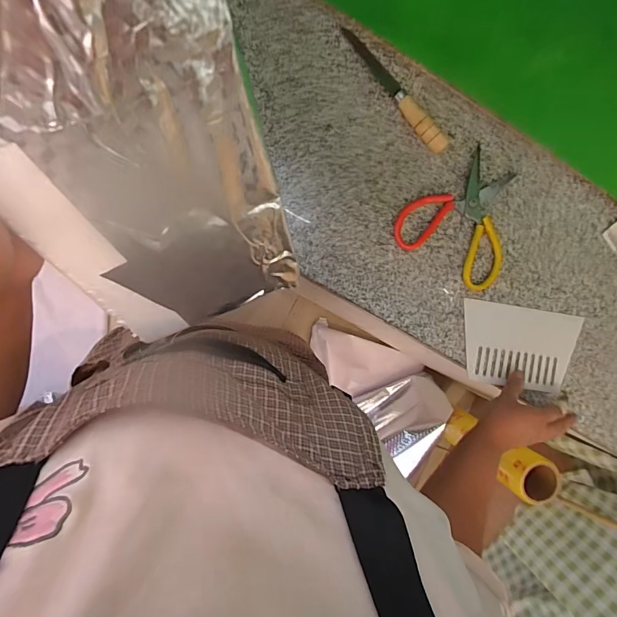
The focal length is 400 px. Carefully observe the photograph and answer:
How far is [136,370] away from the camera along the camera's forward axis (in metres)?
0.267

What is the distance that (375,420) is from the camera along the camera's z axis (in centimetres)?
135.3

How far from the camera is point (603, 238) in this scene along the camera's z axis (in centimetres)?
62.4

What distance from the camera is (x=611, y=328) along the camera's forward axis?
630mm

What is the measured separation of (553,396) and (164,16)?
0.658m

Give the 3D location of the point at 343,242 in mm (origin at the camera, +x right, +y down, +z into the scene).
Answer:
(49, -93, 561)

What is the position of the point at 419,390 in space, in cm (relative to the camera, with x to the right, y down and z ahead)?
(37.7, 27.9, 136.2)

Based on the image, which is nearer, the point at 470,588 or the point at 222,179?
the point at 222,179

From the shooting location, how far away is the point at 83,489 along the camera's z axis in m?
0.197

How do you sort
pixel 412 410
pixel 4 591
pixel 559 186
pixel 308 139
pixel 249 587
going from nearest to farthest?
pixel 4 591 < pixel 249 587 < pixel 308 139 < pixel 559 186 < pixel 412 410

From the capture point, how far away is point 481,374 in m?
0.589

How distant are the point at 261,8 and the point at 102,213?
0.484 metres

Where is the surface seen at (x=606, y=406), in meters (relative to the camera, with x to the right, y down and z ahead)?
(0.463, 0.152, 0.621)

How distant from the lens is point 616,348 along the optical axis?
62.8cm

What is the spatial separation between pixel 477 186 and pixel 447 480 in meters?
0.406

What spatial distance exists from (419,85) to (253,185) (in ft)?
1.514

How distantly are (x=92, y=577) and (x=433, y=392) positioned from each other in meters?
1.265

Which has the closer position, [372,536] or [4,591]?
[4,591]

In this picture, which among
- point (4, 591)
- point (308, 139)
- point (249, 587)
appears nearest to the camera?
point (4, 591)

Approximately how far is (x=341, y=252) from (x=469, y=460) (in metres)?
0.321

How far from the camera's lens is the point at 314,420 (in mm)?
298

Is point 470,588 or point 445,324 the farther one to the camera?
point 445,324

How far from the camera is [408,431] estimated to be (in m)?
1.223
